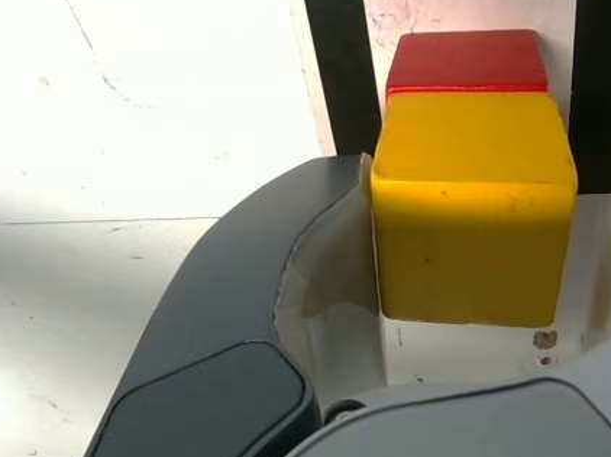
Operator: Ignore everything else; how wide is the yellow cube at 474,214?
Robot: Looks like 3.7 cm.
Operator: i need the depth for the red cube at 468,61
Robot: 15.0 cm from the camera.
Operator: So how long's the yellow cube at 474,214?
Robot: 5.3 cm or so.
